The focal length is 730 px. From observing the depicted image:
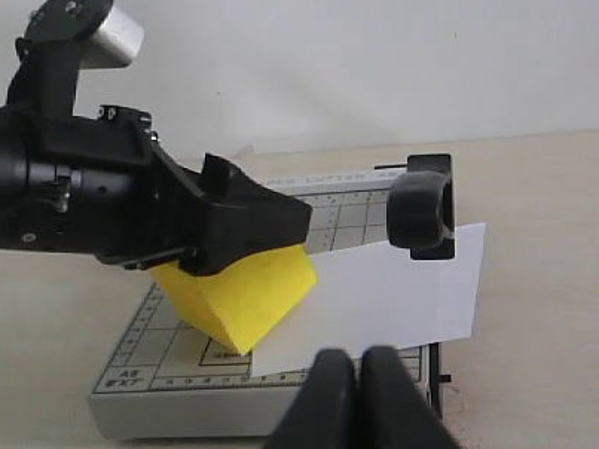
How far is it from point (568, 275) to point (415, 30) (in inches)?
10.56

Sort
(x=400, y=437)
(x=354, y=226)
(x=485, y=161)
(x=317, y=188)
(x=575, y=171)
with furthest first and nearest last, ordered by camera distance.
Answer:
(x=485, y=161) → (x=575, y=171) → (x=317, y=188) → (x=354, y=226) → (x=400, y=437)

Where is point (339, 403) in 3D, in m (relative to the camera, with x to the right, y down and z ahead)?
(0.005, 0.023, 0.097)

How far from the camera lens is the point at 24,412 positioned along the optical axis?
0.457 m

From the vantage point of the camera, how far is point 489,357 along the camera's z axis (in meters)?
0.421

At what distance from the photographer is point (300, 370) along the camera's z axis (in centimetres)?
38.3

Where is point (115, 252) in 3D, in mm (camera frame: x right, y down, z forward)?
(-79, 12, 327)

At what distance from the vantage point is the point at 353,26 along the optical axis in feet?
2.097

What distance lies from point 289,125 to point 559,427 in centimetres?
41.8

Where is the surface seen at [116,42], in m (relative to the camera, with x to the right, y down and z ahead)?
(-0.076, -0.076, 0.313)

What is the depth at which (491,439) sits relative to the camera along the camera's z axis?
1.213 feet

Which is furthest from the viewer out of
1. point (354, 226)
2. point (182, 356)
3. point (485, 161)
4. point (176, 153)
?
point (176, 153)

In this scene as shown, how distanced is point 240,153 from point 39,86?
0.431 metres

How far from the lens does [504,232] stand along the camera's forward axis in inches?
20.95

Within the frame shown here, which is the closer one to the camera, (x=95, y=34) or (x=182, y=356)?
(x=95, y=34)

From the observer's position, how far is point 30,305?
56.1 centimetres

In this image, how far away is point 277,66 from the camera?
674mm

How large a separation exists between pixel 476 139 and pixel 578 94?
0.326 feet

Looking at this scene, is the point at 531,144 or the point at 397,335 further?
the point at 531,144

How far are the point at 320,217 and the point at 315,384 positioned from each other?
0.418 meters

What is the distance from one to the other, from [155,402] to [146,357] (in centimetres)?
3.3

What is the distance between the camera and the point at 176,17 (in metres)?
0.667

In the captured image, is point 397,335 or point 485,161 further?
point 485,161
